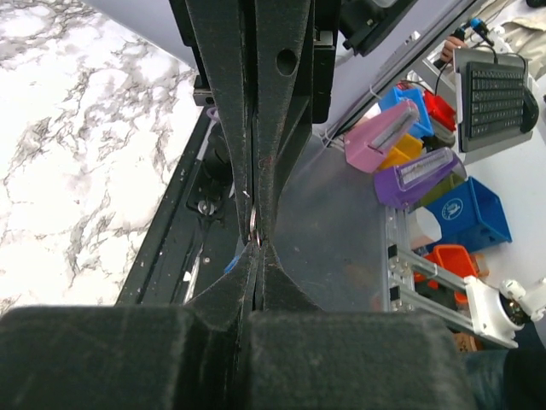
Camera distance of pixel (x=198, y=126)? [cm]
I'd say 68.3 centimeters.
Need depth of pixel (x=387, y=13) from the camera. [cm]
Somewhere near 43.8 centimeters.
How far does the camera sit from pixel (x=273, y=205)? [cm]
The depth is 15.7 centimeters.
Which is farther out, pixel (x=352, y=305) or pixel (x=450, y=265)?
Pixel (x=450, y=265) is the farther one.
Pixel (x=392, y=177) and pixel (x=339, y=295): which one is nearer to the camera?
pixel (x=339, y=295)
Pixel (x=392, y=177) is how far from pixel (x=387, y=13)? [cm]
It's about 50.4 centimeters.
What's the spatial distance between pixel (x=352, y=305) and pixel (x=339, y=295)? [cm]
About 3.6 centimeters.
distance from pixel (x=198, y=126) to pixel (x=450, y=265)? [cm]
Looks like 170.3 centimeters.
